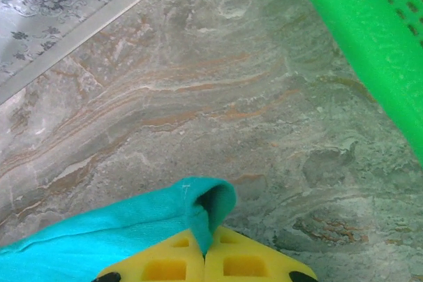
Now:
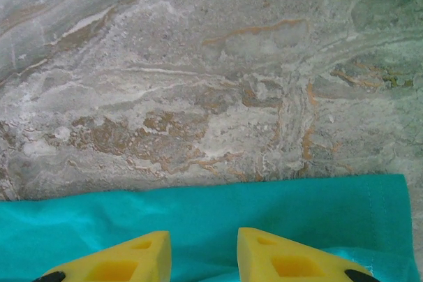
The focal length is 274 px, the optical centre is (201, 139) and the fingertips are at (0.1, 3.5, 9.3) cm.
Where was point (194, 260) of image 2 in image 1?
out of view
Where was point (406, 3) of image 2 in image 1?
[349, 162]
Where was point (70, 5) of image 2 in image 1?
[58, 152]
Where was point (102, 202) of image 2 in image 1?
out of view
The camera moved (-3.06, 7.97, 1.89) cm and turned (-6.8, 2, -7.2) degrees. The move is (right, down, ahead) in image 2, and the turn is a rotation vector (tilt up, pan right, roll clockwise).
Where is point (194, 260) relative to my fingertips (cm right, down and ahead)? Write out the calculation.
In image 1: out of view, so can't triangulate
Depth by eye ≈ 17.8 cm
Right of the camera = (x − centre x) × depth / focal length = (194 − 201) × 17.8 / 274 = -0.5 cm
Down from the camera = (y − centre y) × depth / focal length = (260 − 139) × 17.8 / 274 = 7.9 cm
From the fingertips = (right, down, depth) − fingertips = (-0.5, 7.9, 17.8) − (0.1, 3.5, 9.3) = (-0.6, 4.4, 8.5) cm
Between the fingers? no
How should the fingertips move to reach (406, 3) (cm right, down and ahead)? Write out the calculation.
In image 1: (349, 162)
Lens distortion: small
Without the rotation = (349, 162) rotated by (6.8, -2, 7.2) degrees = (334, 147)
Disparity in y = 147 − 3 = 144 px
Pixels from centre = 147 − 139 = 8 px
Depth = (focal length × move down − pixels from centre × move ahead) / disparity = (274 × 7.97 − 8 × 1.89) / 144 = (2183.78 − 15.12) / 144 = 2168.66 / 144 = 15.1 cm
Right of the camera ≈ 11.5 cm
Down from the camera ≈ -7.7 cm
From the fingertips = (right, down, depth) − fingertips = (11.5, -7.7, 15.1) − (0.1, 3.5, 9.3) = (11.4, -11.2, 5.8) cm
Between the fingers? no
